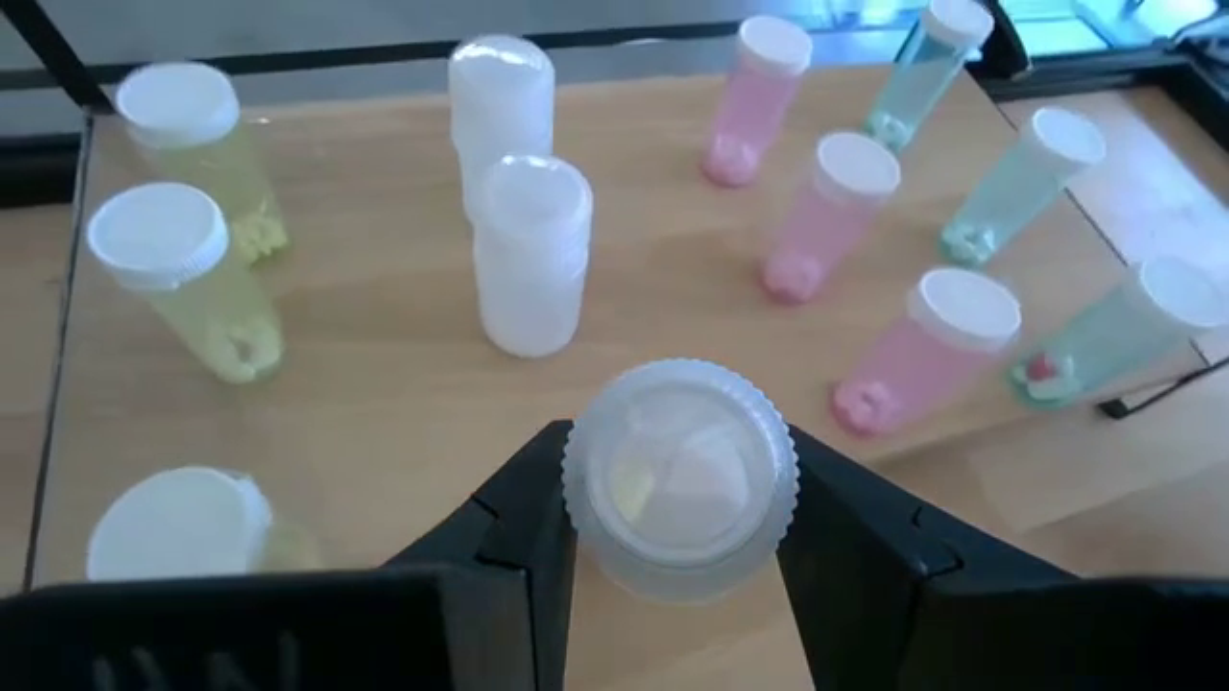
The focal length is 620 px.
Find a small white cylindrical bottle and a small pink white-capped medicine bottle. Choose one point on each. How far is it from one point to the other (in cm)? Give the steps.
Small white cylindrical bottle: pixel (534, 192), depth ≈ 16.3 cm
Small pink white-capped medicine bottle: pixel (774, 41), depth ≈ 21.4 cm
Offset in the image plane ≈ 10.0 cm
Depth offset = 21.4 - 16.3 = 5.1 cm
Distance = √(offset in the image plane² + depth offset²) = √(10.0² + 5.1²) = 11.2 cm
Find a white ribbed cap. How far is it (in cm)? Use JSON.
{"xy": [156, 231], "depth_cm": 14.2}
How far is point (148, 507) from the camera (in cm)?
11.2
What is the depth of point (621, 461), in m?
0.087
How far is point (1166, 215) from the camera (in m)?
0.368
